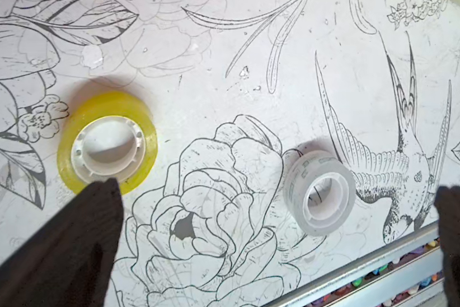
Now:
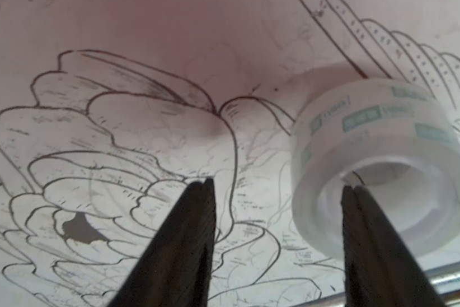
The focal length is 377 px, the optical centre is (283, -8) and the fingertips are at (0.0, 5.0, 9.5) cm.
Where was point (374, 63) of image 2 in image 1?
[338, 141]
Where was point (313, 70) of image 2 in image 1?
[319, 140]
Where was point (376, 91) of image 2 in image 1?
[334, 154]
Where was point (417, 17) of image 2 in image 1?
[353, 125]
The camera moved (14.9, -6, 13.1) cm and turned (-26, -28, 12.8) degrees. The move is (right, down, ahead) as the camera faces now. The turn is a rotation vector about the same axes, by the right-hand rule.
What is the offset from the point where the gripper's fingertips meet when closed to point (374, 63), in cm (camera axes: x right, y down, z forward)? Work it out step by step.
In image 1: (338, 141)
Lens distortion: small
Corrected for the turn = (338, 141) rotated by (26, 28, -12.8) degrees = (568, -68)
Shift in x = 568 - 374 = 194 px
Pixels from centre = 568 - 283 = 285 px
Depth = (focal length × move right - pixels from centre × move ahead) / shift = (377 × 14.9 - 285 × 13.1) / 194 = (5617.3 - 3733.5) / 194 = 1883.8 / 194 = 9.7 cm
Right of the camera = (x - centre x) × depth / focal length = (374 - 283) × 9.7 / 377 = 2.3 cm
Down from the camera = (y - centre y) × depth / focal length = (63 - (-8)) × 9.7 / 377 = 1.8 cm
From the fingertips = (right, down, depth) - fingertips = (2.3, 1.8, 9.7) - (0.0, 5.0, 9.5) = (2.3, -3.2, 0.2) cm
Is that point where the fingertips would close? no
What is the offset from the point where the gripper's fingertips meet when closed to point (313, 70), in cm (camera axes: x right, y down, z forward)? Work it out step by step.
In image 1: (319, 140)
Lens distortion: small
Corrected for the turn = (319, 140) rotated by (26, 28, -12.8) degrees = (542, -66)
Shift in x = 542 - 313 = 229 px
Pixels from centre = 542 - 283 = 259 px
Depth = (focal length × move right - pixels from centre × move ahead) / shift = (377 × 14.9 - 259 × 13.1) / 229 = (5617.3 - 3392.9) / 229 = 2224.4 / 229 = 9.7 cm
Right of the camera = (x - centre x) × depth / focal length = (313 - 283) × 9.7 / 377 = 0.8 cm
Down from the camera = (y - centre y) × depth / focal length = (70 - (-8)) × 9.7 / 377 = 2.0 cm
From the fingertips = (right, down, depth) - fingertips = (0.8, 2.0, 9.7) - (0.0, 5.0, 9.5) = (0.8, -3.0, 0.2) cm
Is that point where the fingertips would close? no
